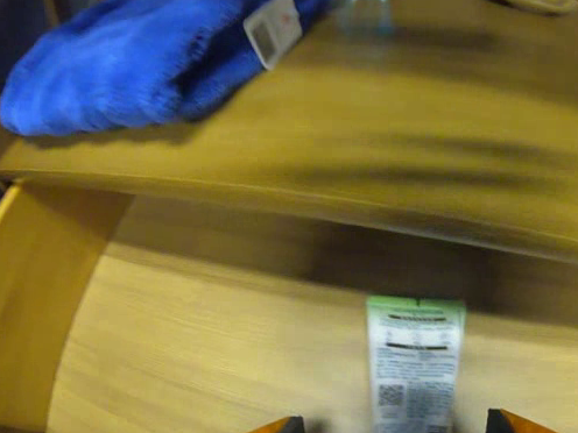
Query: Give me the depth of the surface at [260, 300]. Measure in cm. Round it.
Result: Its depth is about 23 cm.
Query: camera to the surface at [424, 40] longer than camera to the surface at [76, 297]? Return a boolean.
Result: false
Query: From the camera's point of view, is the surface at [93, 228] or the surface at [252, 54] farther away?
Result: The surface at [93, 228] is the farther one.
Query: What's the depth of the surface at [484, 334] in this frame, in cm? Round it.
Result: Depth: 18 cm.
